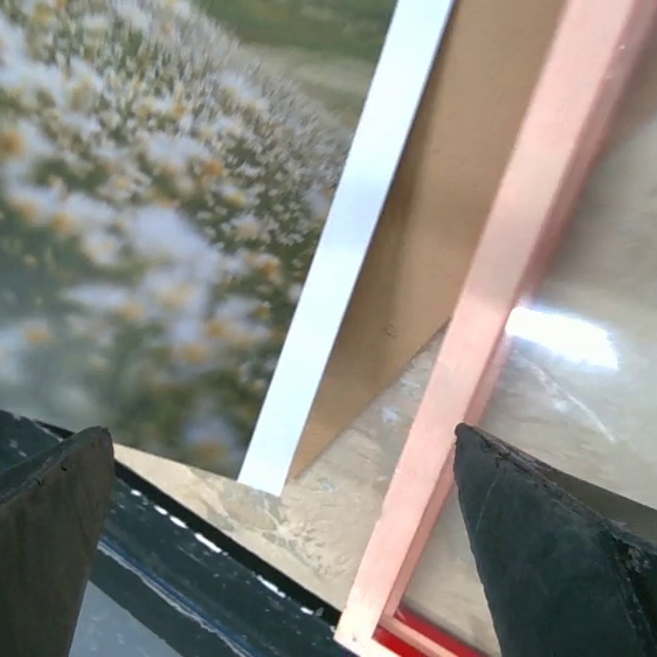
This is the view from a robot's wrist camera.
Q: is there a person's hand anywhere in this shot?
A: No, no hand visible.
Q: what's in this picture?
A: A wrist-camera view of a daisy-field picture with a white edge, a brown panel and a pinkish frame on a mottled beige surface, with two dark gripper fingers at the bottom.
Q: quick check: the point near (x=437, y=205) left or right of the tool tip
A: right
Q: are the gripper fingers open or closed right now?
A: Open.
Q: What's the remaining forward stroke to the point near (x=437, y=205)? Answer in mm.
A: roughly 94 mm
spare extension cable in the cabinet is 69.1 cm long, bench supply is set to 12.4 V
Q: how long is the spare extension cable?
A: The spare extension cable is 69.1 cm long.
